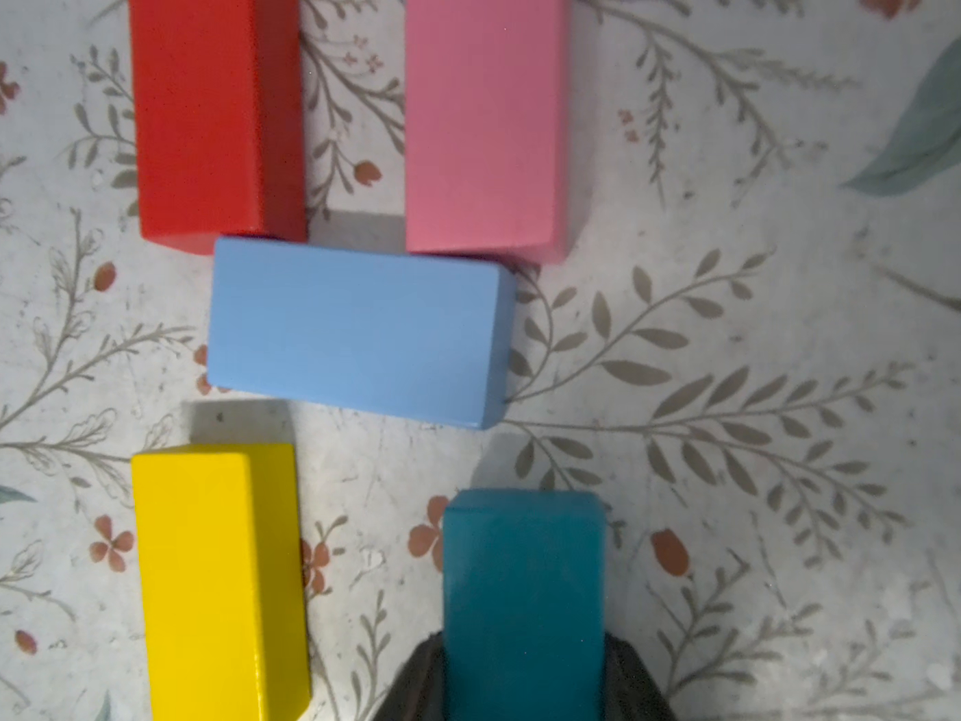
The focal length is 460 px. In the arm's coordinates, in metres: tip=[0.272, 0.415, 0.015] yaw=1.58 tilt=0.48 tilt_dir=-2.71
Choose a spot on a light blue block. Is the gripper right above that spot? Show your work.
Light blue block: pixel (353, 332)
Where the gripper would land: (531, 666)
Offset right in the image: about -0.032 m
Offset up in the image: about 0.063 m
Image right, in the arm's axes = (cos(yaw), sin(yaw)) = (cos(1.58), sin(1.58)) = (-0.009, 1.000)
Image up, in the arm's axes = (-sin(yaw), cos(yaw)) = (-1.000, -0.009)
Move = offset right * image right + offset up * image up = -0.032 * (-0.009, 1.000) + 0.063 * (-1.000, -0.009) = (-0.063, -0.033) m
New position = tip + move = (0.272, 0.415) + (-0.063, -0.033) = (0.209, 0.382) m
Distance to move = sqrt((-0.063)^2 + (-0.033)^2) = 0.071 m
Lined up (within 0.02 m)? 0.071 >= 0.02, so no
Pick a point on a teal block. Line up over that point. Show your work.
Teal block: pixel (520, 564)
Where the gripper would land: (531, 666)
Offset right in the image: about 0.000 m
Offset up in the image: about 0.024 m
Image right, in the arm's axes = (cos(yaw), sin(yaw)) = (cos(1.58), sin(1.58)) = (-0.009, 1.000)
Image up, in the arm's axes = (-sin(yaw), cos(yaw)) = (-1.000, -0.009)
Move = offset right * image right + offset up * image up = 0.000 * (-0.009, 1.000) + 0.024 * (-1.000, -0.009) = (-0.024, 0.000) m
New position = tip + move = (0.272, 0.415) + (-0.024, 0.000) = (0.248, 0.415) m
Distance to move = sqrt((-0.024)^2 + 0.000^2) = 0.024 m
Lined up before the move (within 0.02 m)? 0.024 >= 0.02, so no
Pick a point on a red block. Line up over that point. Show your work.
Red block: pixel (211, 121)
Where the gripper would land: (531, 666)
Offset right in the image: about -0.063 m
Offset up in the image: about 0.103 m
Image right, in the arm's axes = (cos(yaw), sin(yaw)) = (cos(1.58), sin(1.58)) = (-0.009, 1.000)
Image up, in the arm's axes = (-sin(yaw), cos(yaw)) = (-1.000, -0.009)
Move = offset right * image right + offset up * image up = -0.063 * (-0.009, 1.000) + 0.103 * (-1.000, -0.009) = (-0.102, -0.064) m
New position = tip + move = (0.272, 0.415) + (-0.102, -0.064) = (0.170, 0.351) m
Distance to move = sqrt((-0.102)^2 + (-0.064)^2) = 0.120 m
Lined up before the move (within 0.02 m)? 0.120 >= 0.02, so no
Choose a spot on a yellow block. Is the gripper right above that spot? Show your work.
Yellow block: pixel (220, 594)
Where the gripper would land: (531, 666)
Offset right in the image: about -0.065 m
Offset up in the image: about 0.012 m
Image right, in the arm's axes = (cos(yaw), sin(yaw)) = (cos(1.58), sin(1.58)) = (-0.009, 1.000)
Image up, in the arm's axes = (-sin(yaw), cos(yaw)) = (-1.000, -0.009)
Move = offset right * image right + offset up * image up = -0.065 * (-0.009, 1.000) + 0.012 * (-1.000, -0.009) = (-0.011, -0.065) m
New position = tip + move = (0.272, 0.415) + (-0.011, -0.065) = (0.261, 0.350) m
Distance to move = sqrt((-0.011)^2 + (-0.065)^2) = 0.066 m
Lined up (within 0.02 m)? 0.066 >= 0.02, so no
